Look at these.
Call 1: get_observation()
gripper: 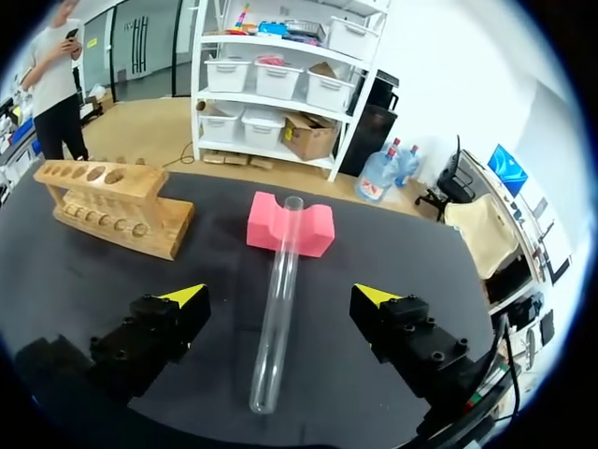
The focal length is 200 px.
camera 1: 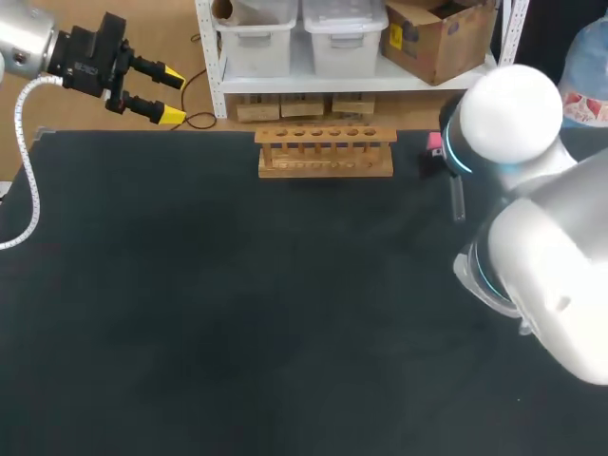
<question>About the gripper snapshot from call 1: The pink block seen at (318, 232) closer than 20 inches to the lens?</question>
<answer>yes</answer>
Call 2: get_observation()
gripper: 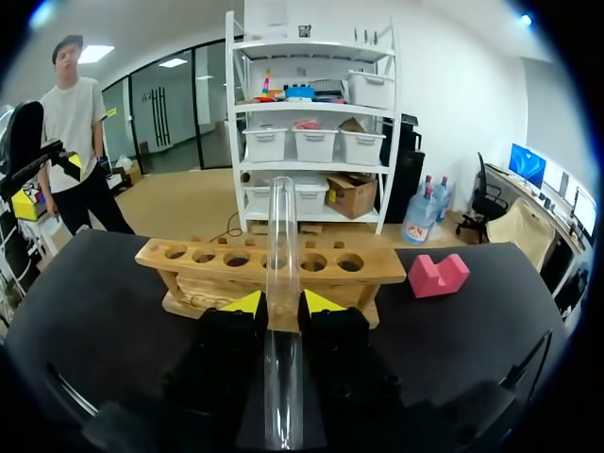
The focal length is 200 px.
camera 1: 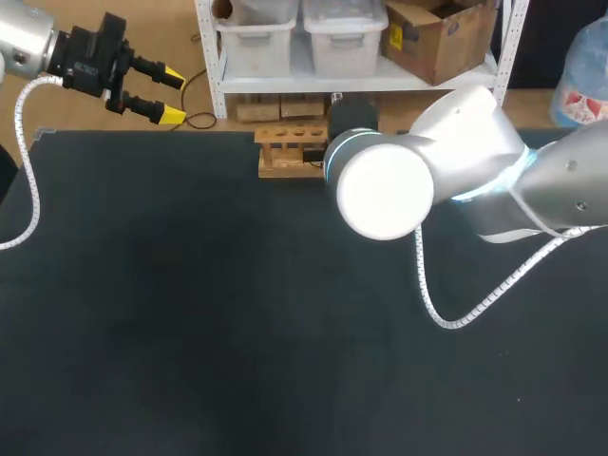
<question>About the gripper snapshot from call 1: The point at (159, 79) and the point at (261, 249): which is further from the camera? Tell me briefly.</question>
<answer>Probably the point at (159, 79).</answer>
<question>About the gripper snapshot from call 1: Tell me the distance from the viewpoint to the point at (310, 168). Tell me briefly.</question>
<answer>About 65.4 inches.</answer>
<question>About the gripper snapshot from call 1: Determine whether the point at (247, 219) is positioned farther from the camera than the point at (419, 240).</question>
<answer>no</answer>
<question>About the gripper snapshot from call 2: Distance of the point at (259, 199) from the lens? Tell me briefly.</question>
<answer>59.9 inches.</answer>
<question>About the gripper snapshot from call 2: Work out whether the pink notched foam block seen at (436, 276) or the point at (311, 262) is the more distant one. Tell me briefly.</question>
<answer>The pink notched foam block seen at (436, 276), by depth.</answer>
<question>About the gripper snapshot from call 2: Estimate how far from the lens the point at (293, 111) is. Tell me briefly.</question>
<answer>About 60.7 inches from the camera.</answer>
